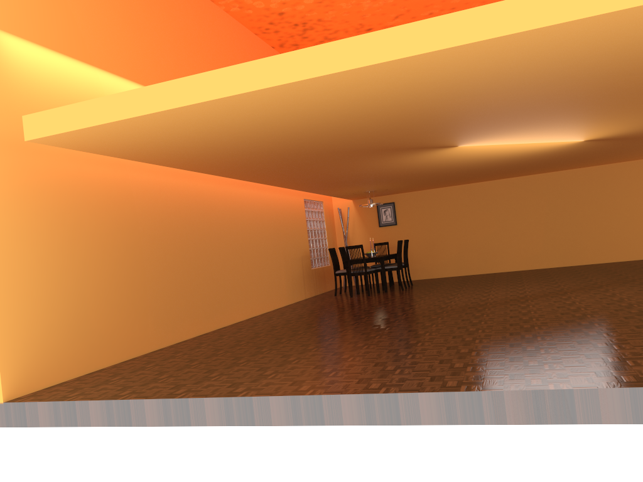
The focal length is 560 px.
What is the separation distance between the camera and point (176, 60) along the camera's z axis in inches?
249

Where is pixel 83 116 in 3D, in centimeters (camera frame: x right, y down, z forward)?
(-149, -78, 350)

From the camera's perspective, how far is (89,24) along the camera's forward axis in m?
5.01

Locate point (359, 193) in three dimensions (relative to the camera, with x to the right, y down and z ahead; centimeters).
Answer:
(68, -85, 996)

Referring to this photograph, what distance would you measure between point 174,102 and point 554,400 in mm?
2609

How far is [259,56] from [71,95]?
4.37 meters

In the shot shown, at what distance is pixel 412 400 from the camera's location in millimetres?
2868

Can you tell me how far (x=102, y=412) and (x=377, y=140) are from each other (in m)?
3.13

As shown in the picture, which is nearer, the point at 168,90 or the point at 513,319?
the point at 168,90

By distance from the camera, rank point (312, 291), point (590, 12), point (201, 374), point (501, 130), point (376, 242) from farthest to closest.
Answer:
point (376, 242) > point (312, 291) > point (501, 130) > point (201, 374) > point (590, 12)

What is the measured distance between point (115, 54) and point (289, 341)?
10.4ft

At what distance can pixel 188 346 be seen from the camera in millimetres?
5429

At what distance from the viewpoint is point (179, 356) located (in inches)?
192

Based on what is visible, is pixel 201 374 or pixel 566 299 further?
pixel 566 299

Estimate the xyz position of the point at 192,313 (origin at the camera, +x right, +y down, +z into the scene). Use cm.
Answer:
(-140, 79, 606)

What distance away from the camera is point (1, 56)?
4072 mm

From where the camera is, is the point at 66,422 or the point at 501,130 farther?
the point at 501,130

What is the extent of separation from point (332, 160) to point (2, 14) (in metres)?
3.15

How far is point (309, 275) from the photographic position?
9.64 metres

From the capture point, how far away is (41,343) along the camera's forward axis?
13.5 ft

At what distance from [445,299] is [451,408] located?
13.8 feet

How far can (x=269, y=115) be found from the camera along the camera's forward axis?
146 inches

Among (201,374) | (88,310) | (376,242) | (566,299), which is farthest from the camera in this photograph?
(376,242)
